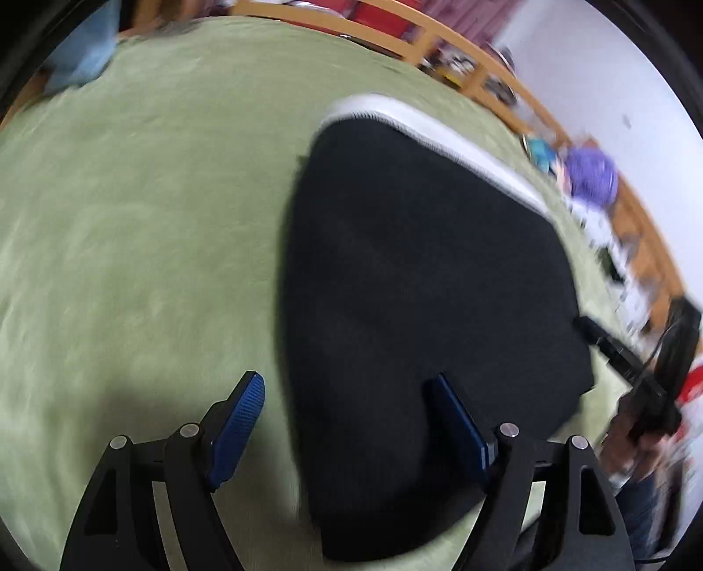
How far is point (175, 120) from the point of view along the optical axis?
0.182 meters

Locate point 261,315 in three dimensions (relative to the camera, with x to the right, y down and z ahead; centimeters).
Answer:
(-4.7, 0.6, 14.1)

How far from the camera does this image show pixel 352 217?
135 millimetres

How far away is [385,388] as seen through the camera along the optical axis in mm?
109

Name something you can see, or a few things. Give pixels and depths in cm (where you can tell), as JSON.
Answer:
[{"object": "green blanket", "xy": [132, 220], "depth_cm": 12.9}, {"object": "white waistband", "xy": [440, 132]}]

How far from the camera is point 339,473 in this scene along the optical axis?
0.095 metres

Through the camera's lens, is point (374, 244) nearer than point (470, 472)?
No

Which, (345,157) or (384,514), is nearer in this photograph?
(384,514)

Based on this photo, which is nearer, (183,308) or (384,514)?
(384,514)

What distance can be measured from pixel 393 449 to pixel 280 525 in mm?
69

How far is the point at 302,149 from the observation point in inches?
8.77

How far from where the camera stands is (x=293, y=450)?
0.115 metres

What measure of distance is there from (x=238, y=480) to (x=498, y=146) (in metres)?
0.890

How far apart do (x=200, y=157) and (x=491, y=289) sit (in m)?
0.240

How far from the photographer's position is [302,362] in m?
0.116

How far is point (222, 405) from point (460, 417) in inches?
3.28

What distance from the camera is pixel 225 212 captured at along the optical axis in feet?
0.526

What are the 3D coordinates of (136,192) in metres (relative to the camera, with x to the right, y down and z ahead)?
(-0.151, -0.081, 0.138)
